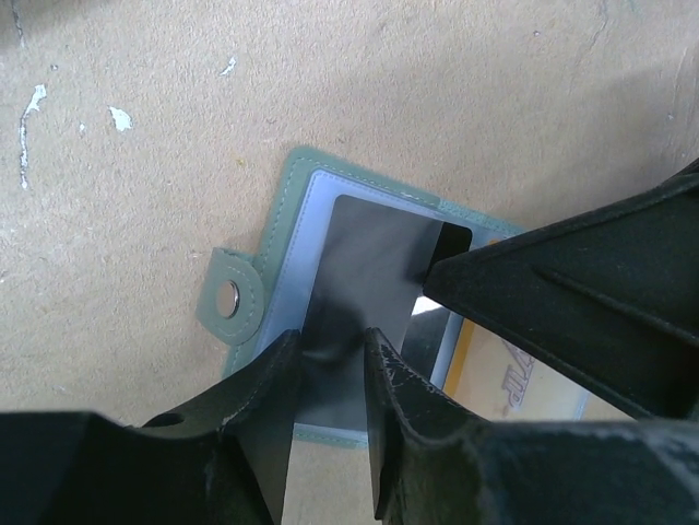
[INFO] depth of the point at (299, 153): 0.144 meters
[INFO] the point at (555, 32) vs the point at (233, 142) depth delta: 0.027 meters
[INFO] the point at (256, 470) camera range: 0.074 meters
